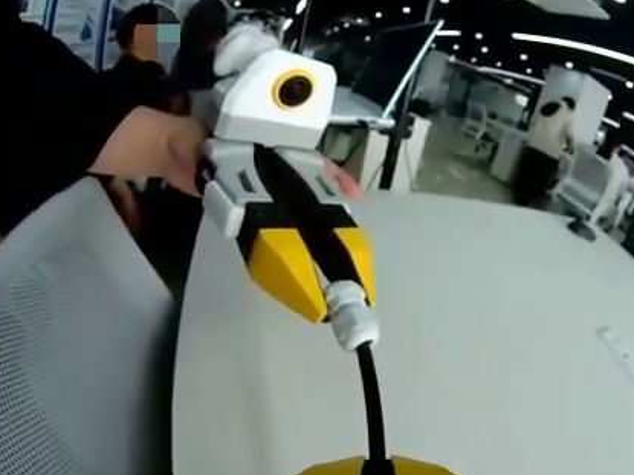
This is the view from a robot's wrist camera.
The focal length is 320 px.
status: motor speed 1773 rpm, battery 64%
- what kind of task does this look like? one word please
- gripping
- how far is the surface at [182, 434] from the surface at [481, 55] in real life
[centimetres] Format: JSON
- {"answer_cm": 584.3}
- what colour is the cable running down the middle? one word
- black
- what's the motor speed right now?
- 1773 rpm
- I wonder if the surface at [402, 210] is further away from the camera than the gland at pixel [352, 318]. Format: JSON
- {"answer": true}
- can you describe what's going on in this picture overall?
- a white, grey and yellow gripper-like device is being held over a pale table, with a black cable and a white fitting near its tips. there's a mesh chair on the left, and a big office-like room with people, chairs and a screen in the background.
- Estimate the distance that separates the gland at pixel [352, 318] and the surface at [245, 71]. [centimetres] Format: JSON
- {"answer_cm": 16.6}
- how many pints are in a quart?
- two pints
